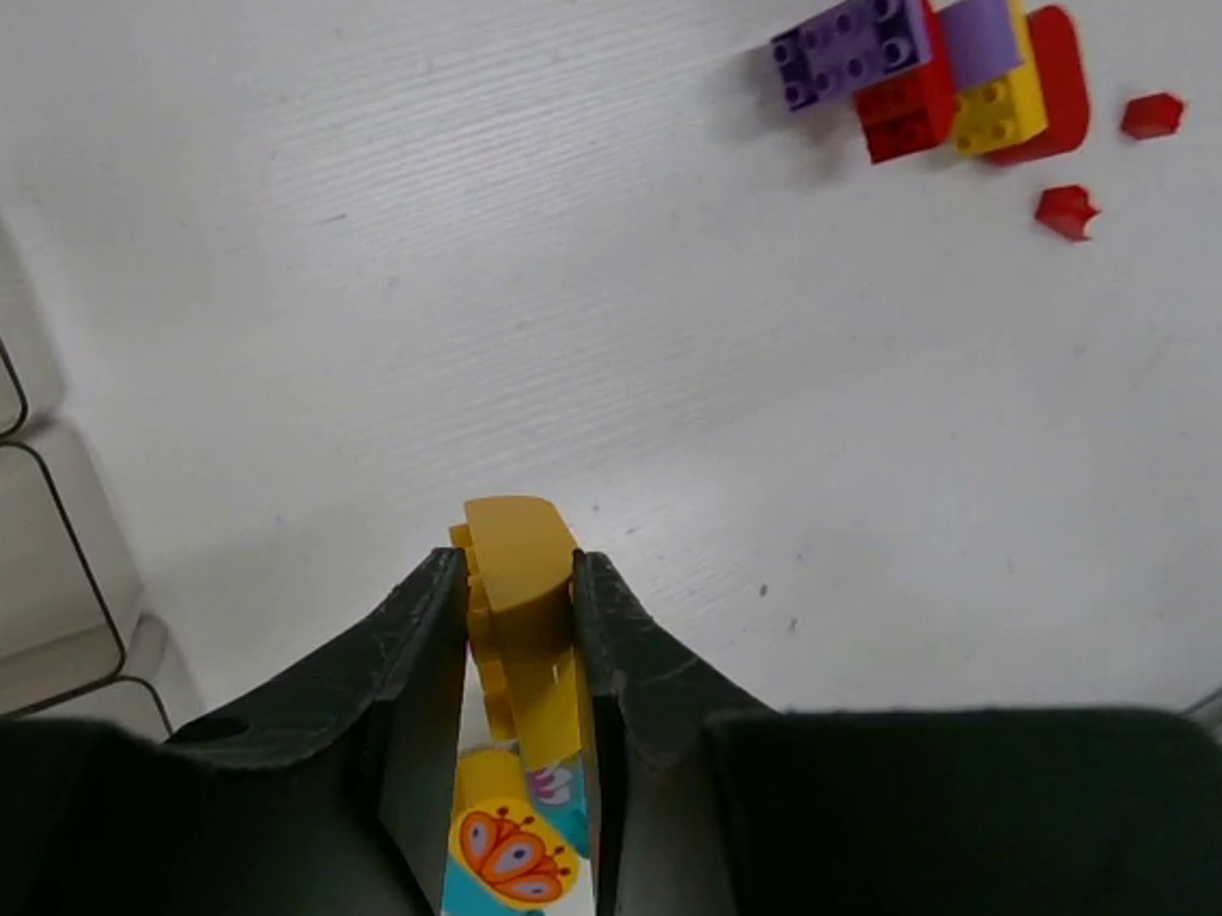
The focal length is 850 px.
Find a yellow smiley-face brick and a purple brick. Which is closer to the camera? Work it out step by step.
Yellow smiley-face brick: at (1001, 117), depth ≈ 35.9 cm
Purple brick: at (867, 42), depth ≈ 30.9 cm
Compare the depths: 30.9 < 35.9
Answer: purple brick
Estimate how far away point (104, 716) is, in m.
0.262
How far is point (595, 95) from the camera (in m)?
0.335
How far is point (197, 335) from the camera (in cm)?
30.2
